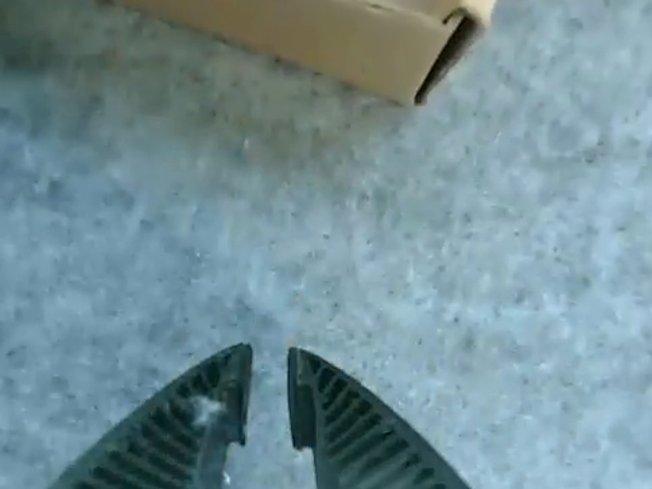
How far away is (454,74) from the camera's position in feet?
0.484

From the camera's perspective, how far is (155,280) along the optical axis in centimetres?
13.4

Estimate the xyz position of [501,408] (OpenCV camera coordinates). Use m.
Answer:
(0.039, 0.037, 0.136)

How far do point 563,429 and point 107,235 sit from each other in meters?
0.110

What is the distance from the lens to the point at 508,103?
148 mm

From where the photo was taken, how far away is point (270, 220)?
0.453 ft

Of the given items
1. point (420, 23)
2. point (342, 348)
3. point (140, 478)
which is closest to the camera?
point (140, 478)

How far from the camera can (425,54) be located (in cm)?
12.1

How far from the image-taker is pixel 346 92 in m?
0.145

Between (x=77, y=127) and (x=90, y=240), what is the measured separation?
0.087 feet

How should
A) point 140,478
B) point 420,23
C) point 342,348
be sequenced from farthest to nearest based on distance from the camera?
point 342,348, point 420,23, point 140,478

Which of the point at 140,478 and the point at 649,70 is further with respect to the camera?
the point at 649,70

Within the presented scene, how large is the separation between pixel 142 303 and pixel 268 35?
6.5cm

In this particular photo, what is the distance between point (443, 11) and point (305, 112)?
0.132 feet

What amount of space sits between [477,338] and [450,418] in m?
0.019

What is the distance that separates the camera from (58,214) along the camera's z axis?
13.4 centimetres

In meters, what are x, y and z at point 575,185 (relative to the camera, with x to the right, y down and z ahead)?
(0.059, -0.014, 0.146)

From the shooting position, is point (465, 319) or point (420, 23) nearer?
point (420, 23)

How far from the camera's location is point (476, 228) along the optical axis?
14.2cm

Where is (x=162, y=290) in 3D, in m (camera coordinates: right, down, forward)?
(-0.036, 0.010, 0.134)

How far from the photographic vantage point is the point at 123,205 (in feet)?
0.446

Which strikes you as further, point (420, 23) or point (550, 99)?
point (550, 99)
